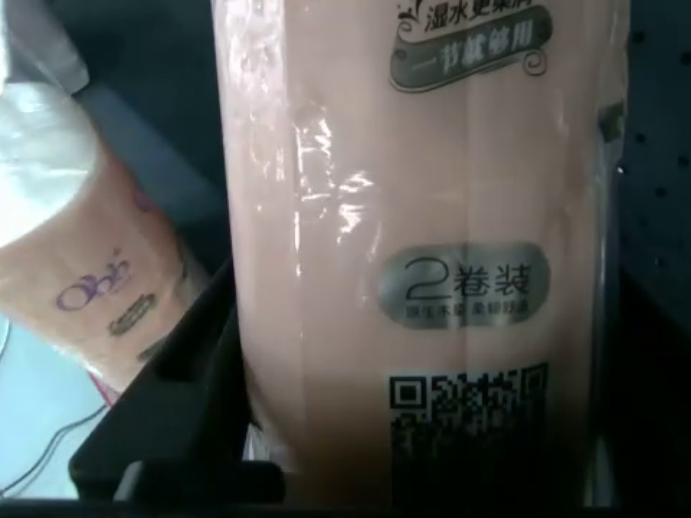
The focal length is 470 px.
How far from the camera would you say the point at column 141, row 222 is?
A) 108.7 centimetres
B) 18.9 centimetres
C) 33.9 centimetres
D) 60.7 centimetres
B)
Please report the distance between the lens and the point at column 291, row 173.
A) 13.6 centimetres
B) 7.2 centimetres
B)
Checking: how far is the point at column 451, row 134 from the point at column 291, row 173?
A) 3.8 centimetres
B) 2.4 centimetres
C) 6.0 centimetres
B)
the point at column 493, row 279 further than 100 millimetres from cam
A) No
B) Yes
A)
